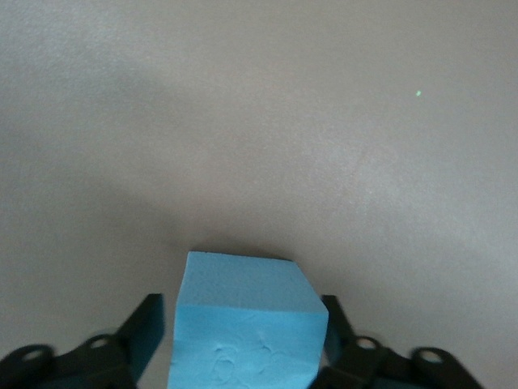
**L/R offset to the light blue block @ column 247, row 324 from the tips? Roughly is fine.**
5 mm right

